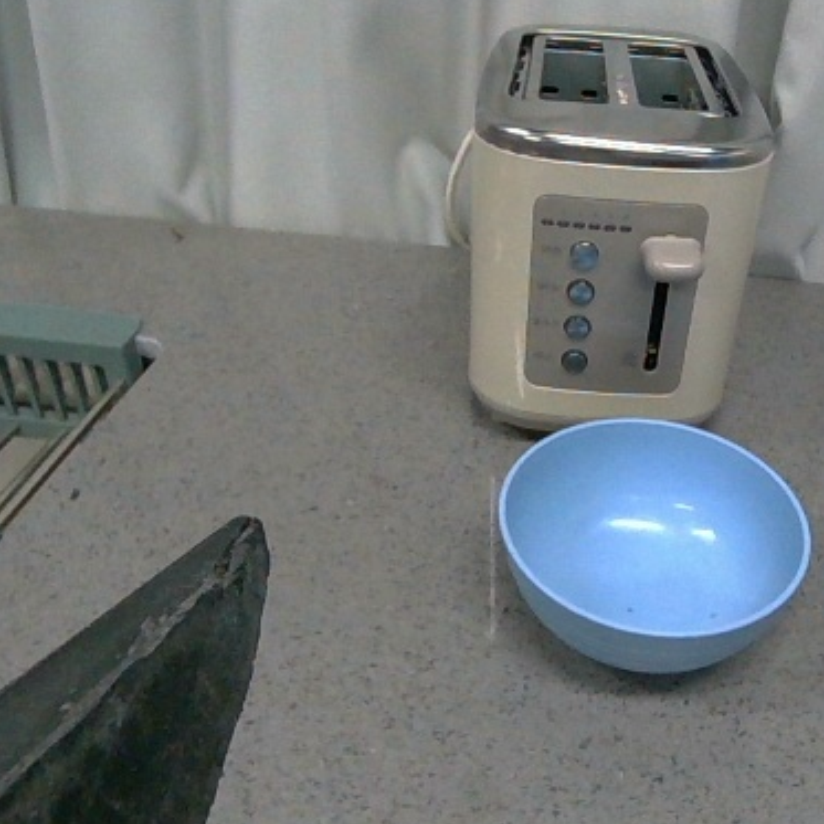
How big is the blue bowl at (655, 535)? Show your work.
Actual size ≈ 12.9 cm
Opposite edges: (506, 546), (809, 546)
Size in pixels = 809 - 506 = 303 px
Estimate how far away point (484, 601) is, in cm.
40.6
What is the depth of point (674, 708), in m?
0.36
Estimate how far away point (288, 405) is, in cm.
52.7
